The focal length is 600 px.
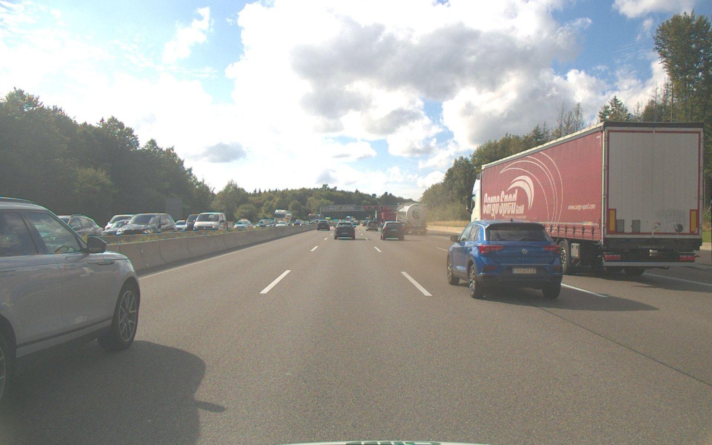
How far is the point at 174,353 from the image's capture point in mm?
6847

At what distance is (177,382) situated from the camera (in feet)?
18.3

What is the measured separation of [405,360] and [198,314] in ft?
14.6

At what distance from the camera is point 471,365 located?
6333mm

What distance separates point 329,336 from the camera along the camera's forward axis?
7.91 meters

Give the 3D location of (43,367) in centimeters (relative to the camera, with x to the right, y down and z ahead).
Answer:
(-277, 124, 522)

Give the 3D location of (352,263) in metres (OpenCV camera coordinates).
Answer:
(-0.35, 1.51, 21.52)

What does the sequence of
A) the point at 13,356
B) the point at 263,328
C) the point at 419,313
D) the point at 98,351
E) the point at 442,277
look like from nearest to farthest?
the point at 13,356
the point at 98,351
the point at 263,328
the point at 419,313
the point at 442,277

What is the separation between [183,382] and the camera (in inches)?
221

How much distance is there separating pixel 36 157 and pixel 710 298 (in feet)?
222

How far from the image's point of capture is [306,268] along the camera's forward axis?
18.9 m

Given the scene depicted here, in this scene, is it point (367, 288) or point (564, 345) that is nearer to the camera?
point (564, 345)

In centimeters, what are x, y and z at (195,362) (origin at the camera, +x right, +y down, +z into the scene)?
(-177, 146, 638)

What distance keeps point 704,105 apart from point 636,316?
255ft

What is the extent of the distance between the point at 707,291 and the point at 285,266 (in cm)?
1195

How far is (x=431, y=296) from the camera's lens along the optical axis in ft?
39.8

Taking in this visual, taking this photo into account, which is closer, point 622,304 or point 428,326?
point 428,326

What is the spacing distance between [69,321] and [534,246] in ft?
24.5

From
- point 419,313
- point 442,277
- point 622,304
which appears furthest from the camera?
point 442,277

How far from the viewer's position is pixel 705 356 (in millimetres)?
6866

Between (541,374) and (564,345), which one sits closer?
(541,374)

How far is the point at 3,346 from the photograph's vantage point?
14.6 feet

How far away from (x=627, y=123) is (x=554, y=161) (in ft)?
16.5
